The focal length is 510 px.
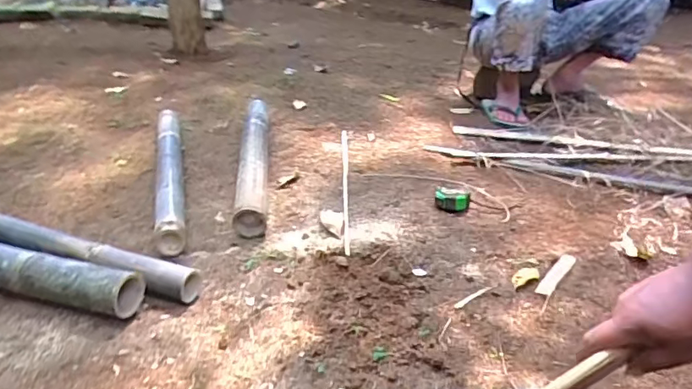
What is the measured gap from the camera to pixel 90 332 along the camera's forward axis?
788mm

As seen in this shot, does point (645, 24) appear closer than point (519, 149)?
No

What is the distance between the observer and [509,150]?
1.473 m

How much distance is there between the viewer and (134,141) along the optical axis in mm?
1472

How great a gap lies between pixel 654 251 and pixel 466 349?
20.12 inches

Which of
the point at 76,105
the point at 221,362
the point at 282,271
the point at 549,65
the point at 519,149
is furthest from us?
the point at 549,65

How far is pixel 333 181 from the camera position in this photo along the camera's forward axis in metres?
1.289

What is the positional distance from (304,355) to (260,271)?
241 millimetres

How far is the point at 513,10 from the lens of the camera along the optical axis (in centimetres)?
144.7

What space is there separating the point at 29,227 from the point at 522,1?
1.340 meters

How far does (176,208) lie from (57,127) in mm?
746

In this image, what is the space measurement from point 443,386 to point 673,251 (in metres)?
0.616

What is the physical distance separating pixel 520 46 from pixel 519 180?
480 mm

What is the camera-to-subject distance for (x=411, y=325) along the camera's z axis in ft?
2.663

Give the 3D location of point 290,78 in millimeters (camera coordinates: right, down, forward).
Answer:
(-222, -466, 2056)

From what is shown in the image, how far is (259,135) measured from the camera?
4.533 feet

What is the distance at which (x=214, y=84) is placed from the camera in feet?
6.281

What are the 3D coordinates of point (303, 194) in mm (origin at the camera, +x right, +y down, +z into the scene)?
(-101, 1, 1212)

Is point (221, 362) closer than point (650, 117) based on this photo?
Yes

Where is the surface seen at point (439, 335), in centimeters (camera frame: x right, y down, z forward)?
(14.4, 21.8, 79.2)

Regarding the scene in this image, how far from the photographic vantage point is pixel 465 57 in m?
2.394

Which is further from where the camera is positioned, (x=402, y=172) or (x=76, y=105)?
(x=76, y=105)

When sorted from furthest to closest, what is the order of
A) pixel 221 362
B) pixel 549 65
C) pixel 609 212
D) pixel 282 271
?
pixel 549 65, pixel 609 212, pixel 282 271, pixel 221 362
